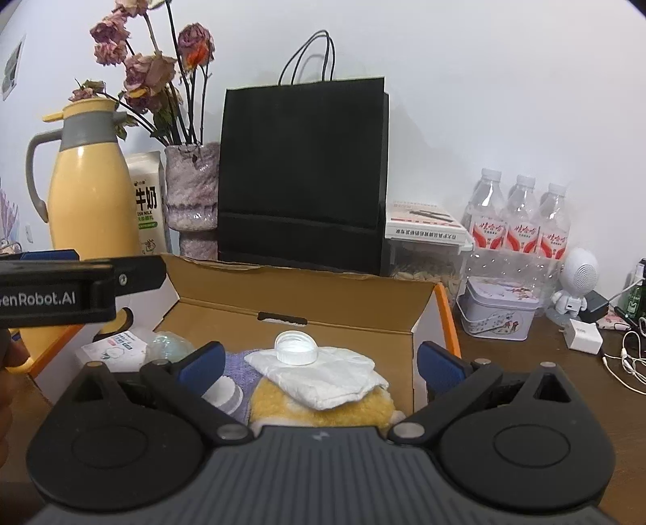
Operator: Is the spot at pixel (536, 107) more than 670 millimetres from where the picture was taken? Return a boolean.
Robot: False
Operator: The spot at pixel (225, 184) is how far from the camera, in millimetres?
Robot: 439
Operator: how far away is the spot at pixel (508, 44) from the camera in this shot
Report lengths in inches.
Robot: 12.7
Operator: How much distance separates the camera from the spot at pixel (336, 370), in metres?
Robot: 0.183
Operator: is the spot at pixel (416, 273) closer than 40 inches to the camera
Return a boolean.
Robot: True
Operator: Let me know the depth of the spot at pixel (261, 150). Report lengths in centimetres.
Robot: 40.6
